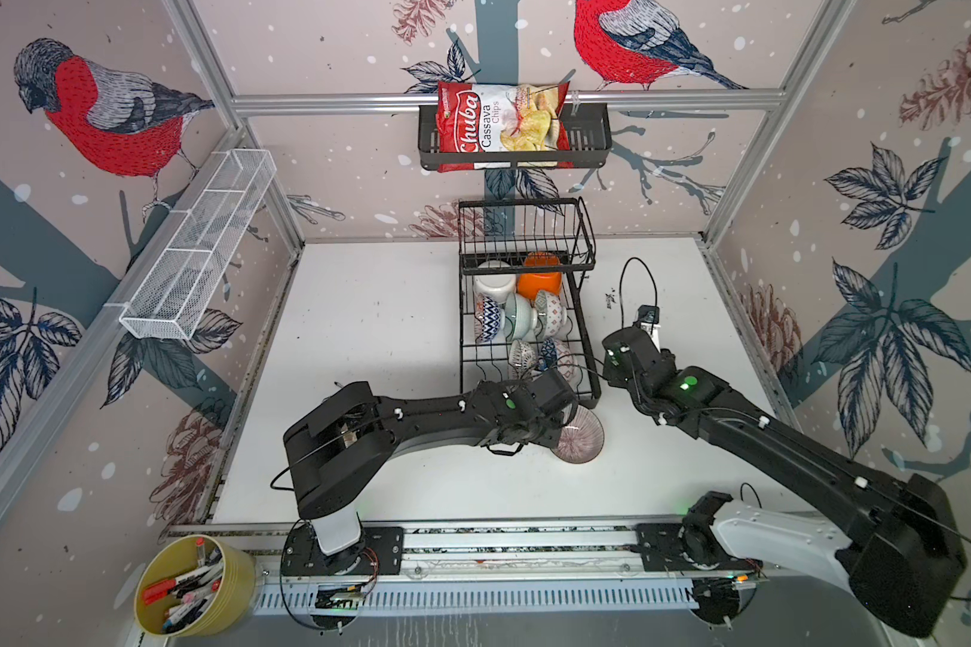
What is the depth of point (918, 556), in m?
0.393
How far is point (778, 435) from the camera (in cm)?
49.4
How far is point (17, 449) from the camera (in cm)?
50.6
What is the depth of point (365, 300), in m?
1.100
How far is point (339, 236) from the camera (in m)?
1.266
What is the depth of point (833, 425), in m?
0.852
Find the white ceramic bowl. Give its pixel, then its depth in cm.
(496, 279), 104.2 cm
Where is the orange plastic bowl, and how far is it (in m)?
(528, 284), 1.053 m
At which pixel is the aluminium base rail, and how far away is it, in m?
(537, 566), 0.735 m
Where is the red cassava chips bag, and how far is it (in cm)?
(471, 118), 89.4 cm
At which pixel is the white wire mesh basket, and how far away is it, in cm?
(173, 296), 71.7 cm
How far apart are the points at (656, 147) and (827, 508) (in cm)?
83.9
